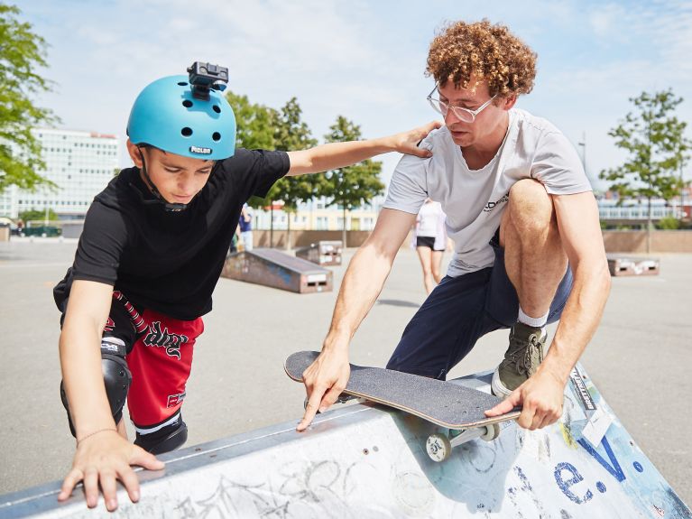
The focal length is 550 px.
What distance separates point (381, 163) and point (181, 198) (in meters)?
32.0

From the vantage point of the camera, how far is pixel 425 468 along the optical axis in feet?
5.51

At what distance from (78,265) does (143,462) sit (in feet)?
2.46

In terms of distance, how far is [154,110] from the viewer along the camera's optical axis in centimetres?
185

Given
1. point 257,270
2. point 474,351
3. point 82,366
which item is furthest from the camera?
point 257,270

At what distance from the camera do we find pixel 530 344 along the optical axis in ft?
8.20

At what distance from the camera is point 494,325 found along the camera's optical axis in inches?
116

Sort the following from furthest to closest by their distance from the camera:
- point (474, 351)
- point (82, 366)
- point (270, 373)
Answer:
point (474, 351) → point (270, 373) → point (82, 366)

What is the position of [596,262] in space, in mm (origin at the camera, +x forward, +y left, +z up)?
(2023, -924, -10)

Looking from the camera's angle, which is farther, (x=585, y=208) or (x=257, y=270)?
(x=257, y=270)

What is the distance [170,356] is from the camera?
2.52 meters

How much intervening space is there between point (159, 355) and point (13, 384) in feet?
7.07

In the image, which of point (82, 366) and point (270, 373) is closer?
point (82, 366)

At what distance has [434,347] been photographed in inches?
113

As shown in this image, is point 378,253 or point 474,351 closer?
point 378,253

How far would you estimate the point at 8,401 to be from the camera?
141 inches

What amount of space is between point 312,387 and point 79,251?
0.88 metres

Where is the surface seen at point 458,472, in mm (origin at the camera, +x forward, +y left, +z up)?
(1738, -357, -674)

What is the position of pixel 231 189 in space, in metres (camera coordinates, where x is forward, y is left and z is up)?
(2.34, 0.49, 0.30)

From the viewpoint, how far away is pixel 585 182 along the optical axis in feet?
7.41

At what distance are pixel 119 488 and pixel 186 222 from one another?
1.15m

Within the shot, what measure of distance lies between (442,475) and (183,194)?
1.27m

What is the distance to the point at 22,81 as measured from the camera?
1675 cm
